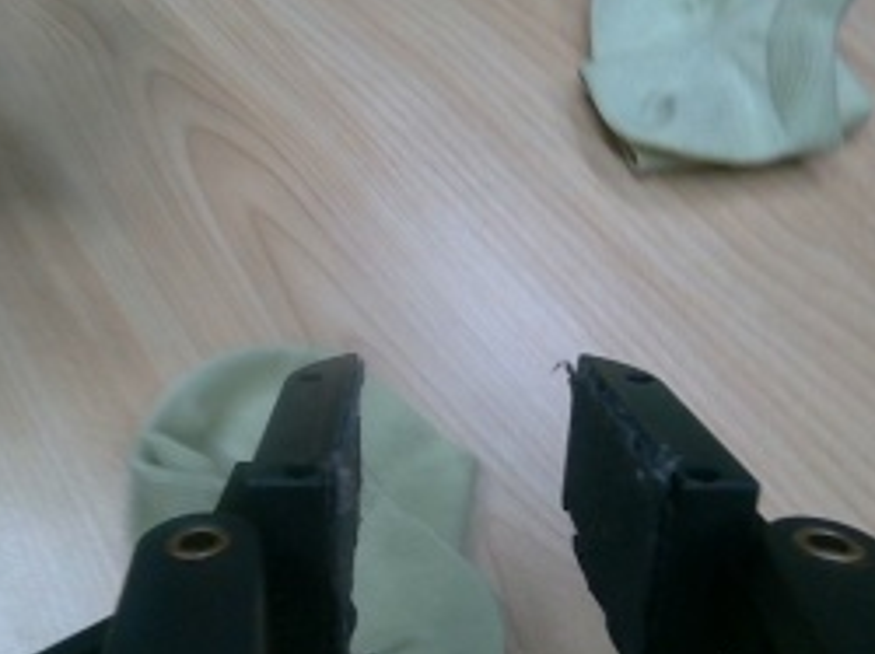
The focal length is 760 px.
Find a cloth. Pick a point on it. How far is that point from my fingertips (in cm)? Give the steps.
Where the fingertips would meet: pixel (450, 432), depth ≈ 11.2 cm
Cloth: pixel (722, 85), depth ≈ 22.9 cm
Forward = object depth - fingertip depth = 22.9 - 11.2 = 11.7 cm
Right of the fingertips ≈ 9.1 cm
Down from the fingertips ≈ -9.8 cm
Distance = √(forward² + right² + down²) = √(11.7² + 9.1² + (-9.8)²) = 17.8 cm
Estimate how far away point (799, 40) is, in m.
0.23
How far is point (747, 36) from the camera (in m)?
0.23
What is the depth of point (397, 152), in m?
0.23
